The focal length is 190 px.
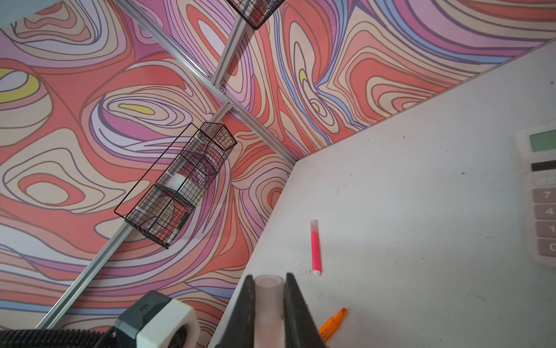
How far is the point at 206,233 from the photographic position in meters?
0.685

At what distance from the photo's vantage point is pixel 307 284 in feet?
1.313

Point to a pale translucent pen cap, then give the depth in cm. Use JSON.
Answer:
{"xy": [268, 301], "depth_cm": 7.4}

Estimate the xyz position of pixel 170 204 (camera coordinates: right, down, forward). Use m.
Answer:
(-0.310, 0.093, 0.626)

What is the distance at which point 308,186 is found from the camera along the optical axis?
64.6 cm

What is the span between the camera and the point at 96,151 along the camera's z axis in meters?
0.583

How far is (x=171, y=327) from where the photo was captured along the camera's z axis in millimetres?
125

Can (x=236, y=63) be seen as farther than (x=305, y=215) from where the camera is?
Yes

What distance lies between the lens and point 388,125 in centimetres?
50.2

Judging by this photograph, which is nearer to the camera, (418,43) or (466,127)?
(466,127)

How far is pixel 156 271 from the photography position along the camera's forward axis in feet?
1.950

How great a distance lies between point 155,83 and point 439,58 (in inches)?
32.51

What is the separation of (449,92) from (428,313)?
40.8 cm

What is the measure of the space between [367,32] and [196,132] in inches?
22.45

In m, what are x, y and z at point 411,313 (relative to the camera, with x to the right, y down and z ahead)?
(0.181, 0.163, 0.243)

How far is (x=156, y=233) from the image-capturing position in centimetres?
58.7

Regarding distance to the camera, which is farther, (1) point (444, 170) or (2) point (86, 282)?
(2) point (86, 282)

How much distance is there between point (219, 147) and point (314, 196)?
1.214ft
